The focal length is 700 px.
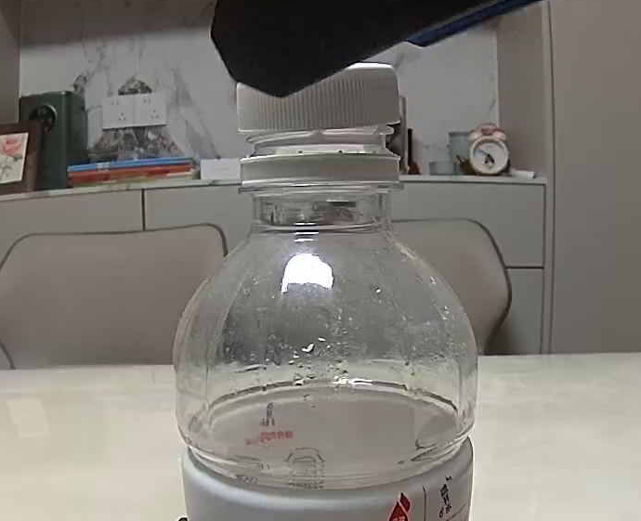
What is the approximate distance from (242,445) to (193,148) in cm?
168.3

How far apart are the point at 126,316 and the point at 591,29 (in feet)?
3.701

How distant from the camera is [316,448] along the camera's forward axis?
0.104 meters

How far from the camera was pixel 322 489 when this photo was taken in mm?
104

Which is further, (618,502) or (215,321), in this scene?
(618,502)

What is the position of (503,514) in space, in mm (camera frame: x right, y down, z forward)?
(95, 130, 336)

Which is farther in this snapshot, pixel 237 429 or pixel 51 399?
pixel 51 399

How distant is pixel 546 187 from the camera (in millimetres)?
1415

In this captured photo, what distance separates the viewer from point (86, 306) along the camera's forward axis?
120.2 cm

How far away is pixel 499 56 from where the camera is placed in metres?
1.720

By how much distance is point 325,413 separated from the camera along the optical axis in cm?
10.3

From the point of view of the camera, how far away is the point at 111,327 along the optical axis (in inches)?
47.43

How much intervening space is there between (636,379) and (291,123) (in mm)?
581

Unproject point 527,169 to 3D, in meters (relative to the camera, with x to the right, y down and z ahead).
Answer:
(0.468, -0.217, 1.541)

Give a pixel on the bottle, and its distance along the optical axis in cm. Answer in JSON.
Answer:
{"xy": [325, 507], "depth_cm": 10.5}

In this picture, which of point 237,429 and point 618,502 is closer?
point 237,429

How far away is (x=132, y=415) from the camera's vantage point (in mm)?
529

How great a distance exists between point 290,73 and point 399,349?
4.6 cm
